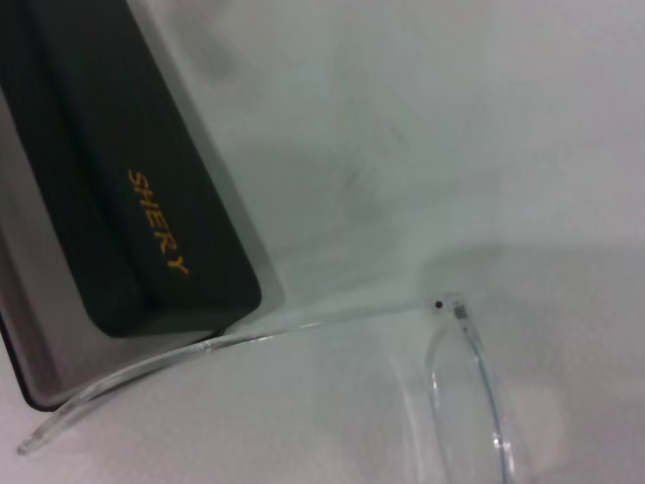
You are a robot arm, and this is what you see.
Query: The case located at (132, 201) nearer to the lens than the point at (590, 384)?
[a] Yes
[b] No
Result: a
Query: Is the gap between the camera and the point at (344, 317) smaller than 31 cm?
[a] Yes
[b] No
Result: a
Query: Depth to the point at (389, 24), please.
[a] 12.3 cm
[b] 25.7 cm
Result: b
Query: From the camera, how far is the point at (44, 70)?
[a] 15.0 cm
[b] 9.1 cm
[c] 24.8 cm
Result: a
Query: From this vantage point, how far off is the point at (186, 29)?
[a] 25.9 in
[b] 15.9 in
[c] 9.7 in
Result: c
